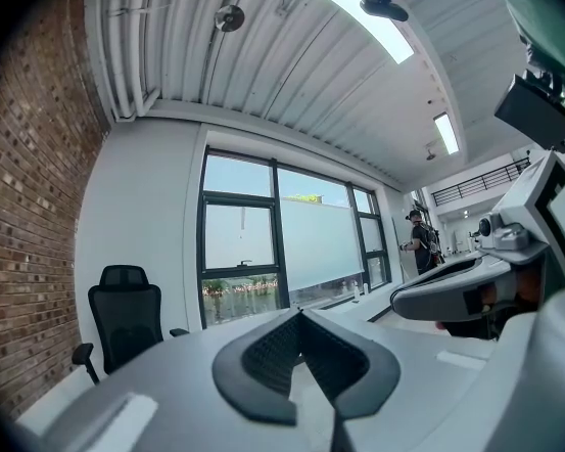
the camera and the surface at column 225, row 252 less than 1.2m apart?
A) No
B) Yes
A) No
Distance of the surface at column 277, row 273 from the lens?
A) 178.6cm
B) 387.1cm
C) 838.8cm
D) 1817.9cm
A) 178.6cm
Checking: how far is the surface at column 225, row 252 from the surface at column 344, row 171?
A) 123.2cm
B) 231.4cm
B) 231.4cm
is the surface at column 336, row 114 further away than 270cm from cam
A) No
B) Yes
A) No
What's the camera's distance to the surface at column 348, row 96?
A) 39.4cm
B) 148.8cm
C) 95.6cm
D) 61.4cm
B) 148.8cm
